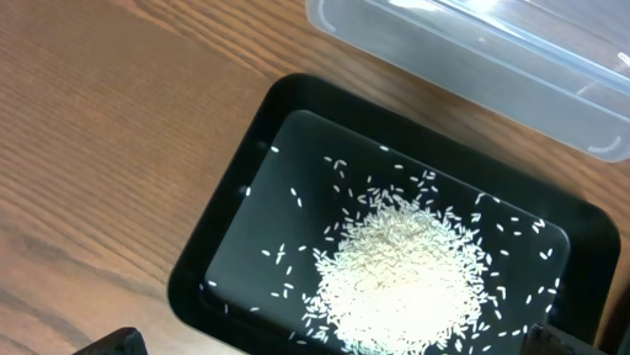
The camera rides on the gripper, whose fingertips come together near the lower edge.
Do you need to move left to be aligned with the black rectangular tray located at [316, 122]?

yep

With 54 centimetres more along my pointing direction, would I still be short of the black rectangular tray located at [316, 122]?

nope

